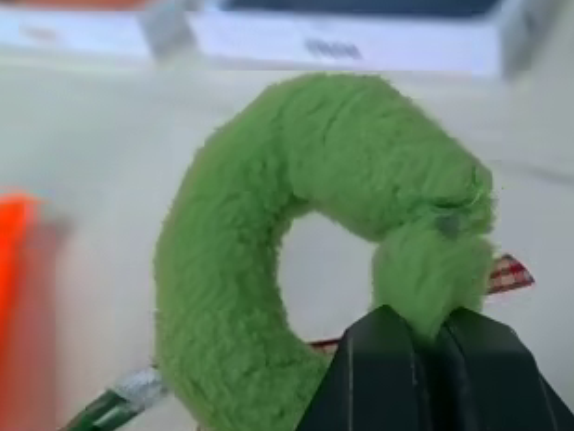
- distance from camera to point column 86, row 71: 45.0 centimeters
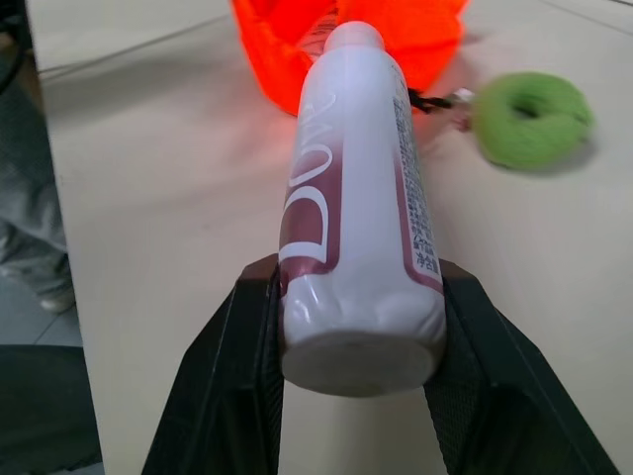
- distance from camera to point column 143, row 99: 23.4 centimeters
